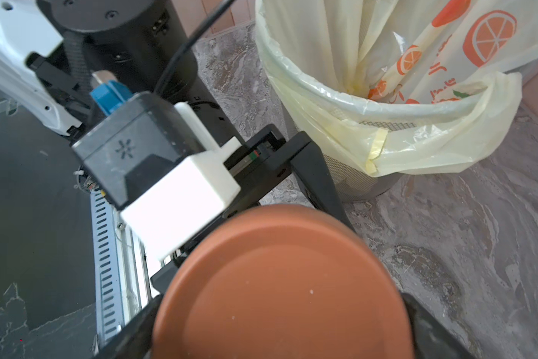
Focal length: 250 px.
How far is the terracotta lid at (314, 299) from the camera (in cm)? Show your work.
Actual size ≈ 7.0 cm
Opposite edges: (163, 299), (401, 299)
Size in the image = 401 − 163 = 238 px
Distance from the camera = focal length × actual size / size in the image = 250 × 7.0 / 238 = 7.4 cm
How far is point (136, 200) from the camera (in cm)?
7.9
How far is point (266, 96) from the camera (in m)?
0.56
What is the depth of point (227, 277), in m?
0.08
